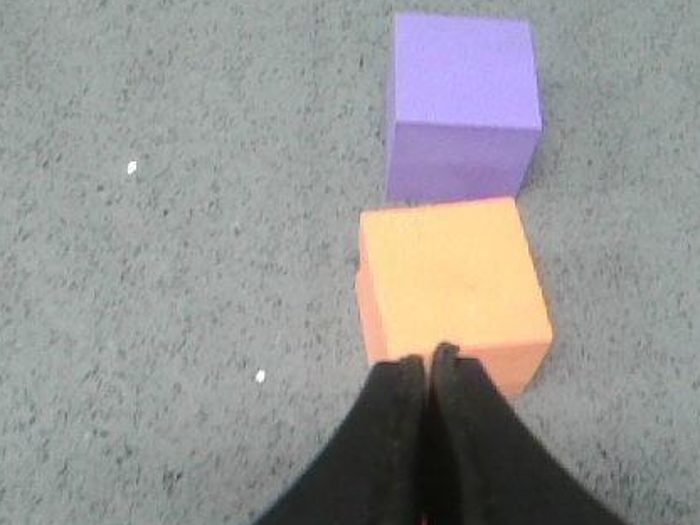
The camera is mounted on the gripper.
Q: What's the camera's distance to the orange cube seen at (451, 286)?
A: about 291 millimeters
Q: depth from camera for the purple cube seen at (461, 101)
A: about 334 millimeters
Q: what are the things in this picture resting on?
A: they're on a flat grey surface.
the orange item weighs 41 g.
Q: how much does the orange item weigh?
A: 41 g
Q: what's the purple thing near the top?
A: a plain cube-shaped block
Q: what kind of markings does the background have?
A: it's covered in lots of small, irregular pale specks.
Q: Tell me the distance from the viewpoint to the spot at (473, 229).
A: about 303 millimeters
